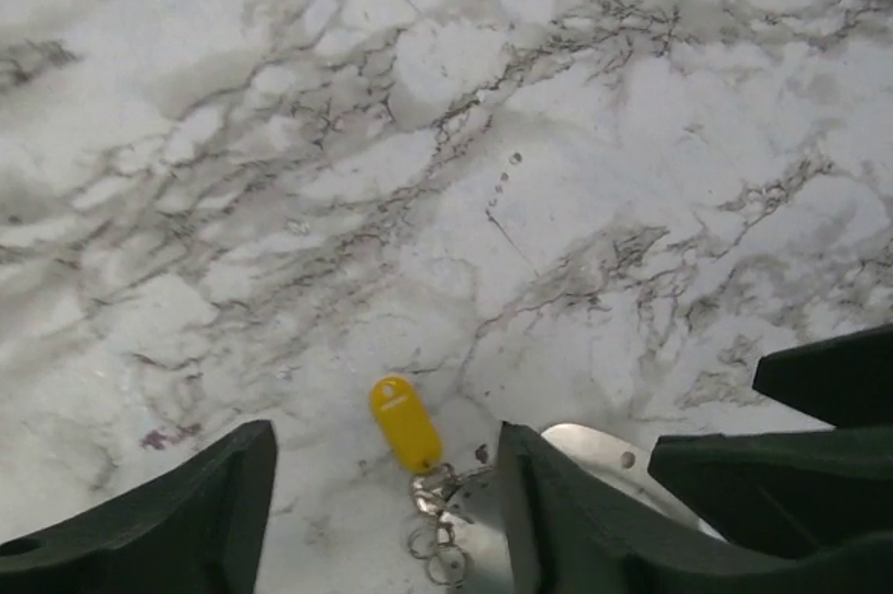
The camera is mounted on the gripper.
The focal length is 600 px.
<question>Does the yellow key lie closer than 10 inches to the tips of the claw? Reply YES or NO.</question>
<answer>YES</answer>
